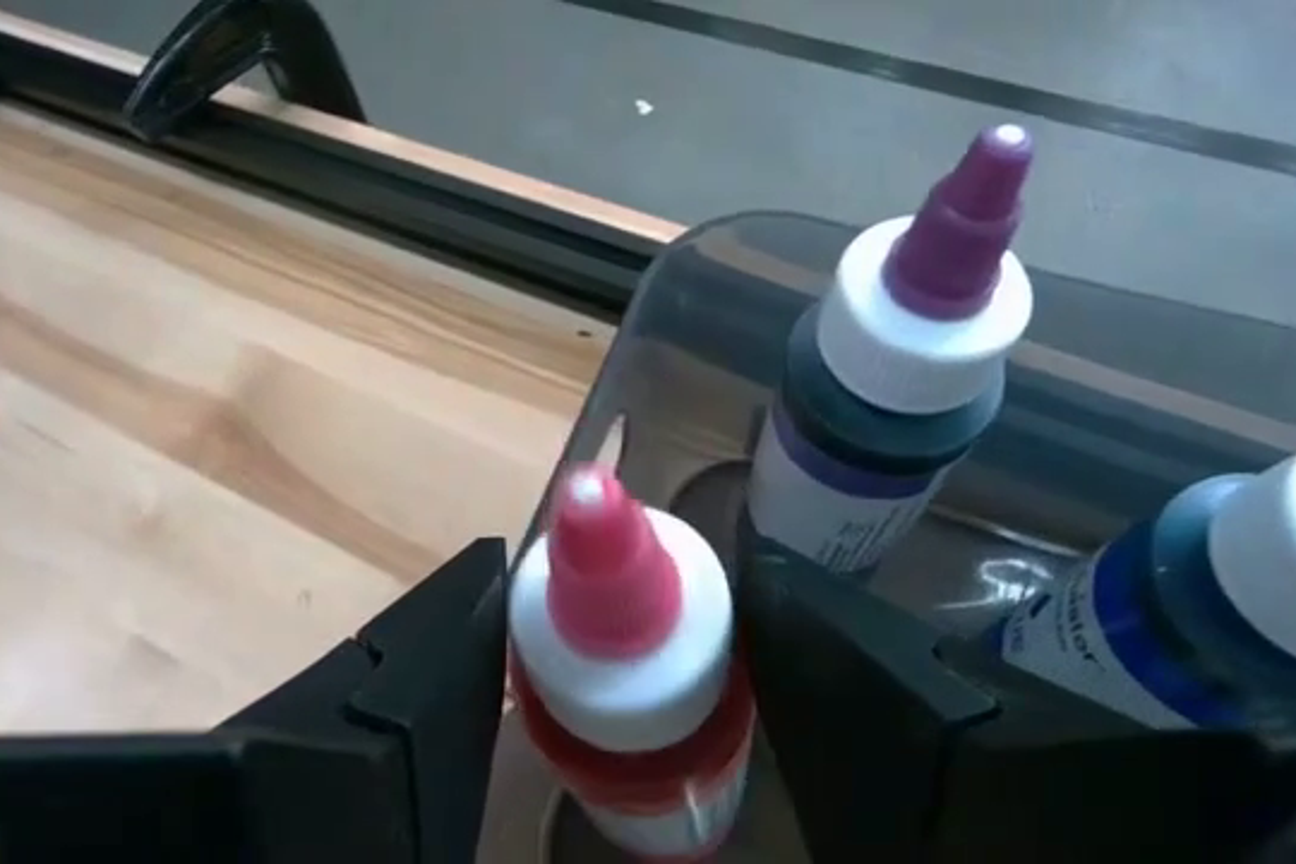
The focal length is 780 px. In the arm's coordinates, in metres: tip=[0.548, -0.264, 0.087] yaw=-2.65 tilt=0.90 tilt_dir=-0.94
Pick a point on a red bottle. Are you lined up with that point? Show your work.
Red bottle: at (622, 649)
Spot straight below the gripper: (631, 567)
Gap right in the image: about 0.000 m
Gap up in the image: about -0.016 m
Image right, in the arm's axes = (cos(yaw), sin(yaw)) = (cos(-2.65), sin(-2.65)) = (-0.882, -0.472)
Image up, in the arm's axes = (-sin(yaw), cos(yaw)) = (0.472, -0.882)
Move = gap right * image right + gap up * image up = 0.000 * (-0.882, -0.472) + (-0.016) * (0.472, -0.882) = (-0.008, 0.014) m
New position = tip + move = (0.548, -0.264) + (-0.008, 0.014) = (0.540, -0.250) m
Length of the move = sqrt((-0.008)^2 + 0.014^2) = 0.016 m
Lined up (within 0.02 m)? 0.016 < 0.02, so yes
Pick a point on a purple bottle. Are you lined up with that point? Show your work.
Purple bottle: at (894, 394)
Spot straight below the gripper: (631, 567)
Gap right in the image: about 0.040 m
Gap up in the image: about 0.023 m
Image right, in the arm's axes = (cos(yaw), sin(yaw)) = (cos(-2.65), sin(-2.65)) = (-0.882, -0.472)
Image up, in the arm's axes = (-sin(yaw), cos(yaw)) = (0.472, -0.882)
Move = gap right * image right + gap up * image up = 0.040 * (-0.882, -0.472) + 0.023 * (0.472, -0.882) = (-0.024, -0.039) m
New position = tip + move = (0.548, -0.264) + (-0.024, -0.039) = (0.524, -0.303) m
Length of the move = sqrt((-0.024)^2 + (-0.039)^2) = 0.046 m
Lined up (within 0.02 m)? 0.046 >= 0.02, so no
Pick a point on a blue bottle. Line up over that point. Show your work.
Blue bottle: at (1194, 598)
Spot straight below the gripper: (631, 567)
Gap right in the image: about 0.075 m
Gap up in the image: about -0.006 m
Image right, in the arm's axes = (cos(yaw), sin(yaw)) = (cos(-2.65), sin(-2.65)) = (-0.882, -0.472)
Image up, in the arm's axes = (-sin(yaw), cos(yaw)) = (0.472, -0.882)
Move = gap right * image right + gap up * image up = 0.075 * (-0.882, -0.472) + (-0.006) * (0.472, -0.882) = (-0.069, -0.030) m
New position = tip + move = (0.548, -0.264) + (-0.069, -0.030) = (0.479, -0.294) m
Length of the move = sqrt((-0.069)^2 + (-0.030)^2) = 0.075 m
Lined up already (within 0.02 m)? 0.075 >= 0.02, so no
